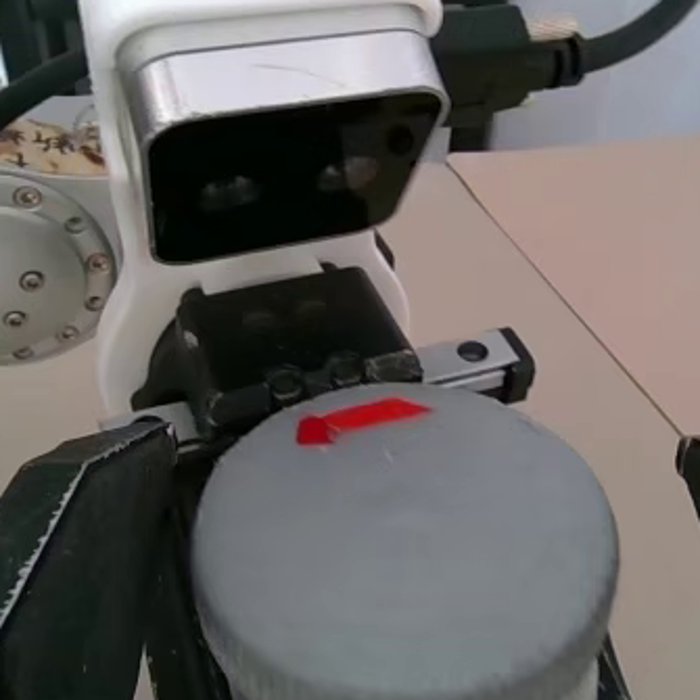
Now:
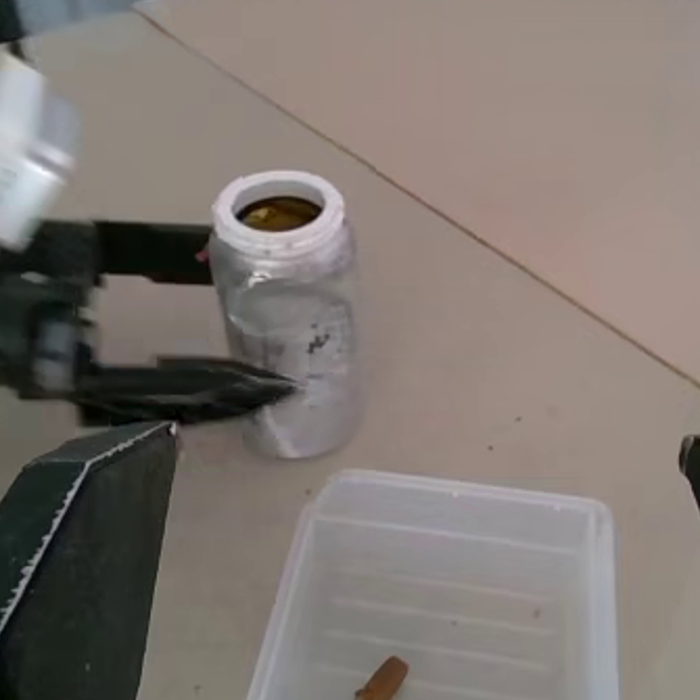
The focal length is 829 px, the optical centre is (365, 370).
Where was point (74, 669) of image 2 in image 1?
on the gripper
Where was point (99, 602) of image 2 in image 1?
on the gripper
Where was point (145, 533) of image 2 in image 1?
on the gripper
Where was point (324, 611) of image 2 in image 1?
out of view
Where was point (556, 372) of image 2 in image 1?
out of view
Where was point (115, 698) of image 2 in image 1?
on the gripper
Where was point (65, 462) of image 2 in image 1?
on the gripper
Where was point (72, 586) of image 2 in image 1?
on the gripper
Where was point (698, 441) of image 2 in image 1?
on the gripper
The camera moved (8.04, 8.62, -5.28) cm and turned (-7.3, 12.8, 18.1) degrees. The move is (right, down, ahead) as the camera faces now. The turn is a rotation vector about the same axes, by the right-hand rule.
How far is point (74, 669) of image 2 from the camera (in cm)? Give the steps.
In image 1: it moves with the camera, so can't triangulate
Depth by eye ≈ 6.9 cm
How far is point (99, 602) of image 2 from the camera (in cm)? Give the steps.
In image 1: it moves with the camera, so can't triangulate
Depth by eye ≈ 7.5 cm
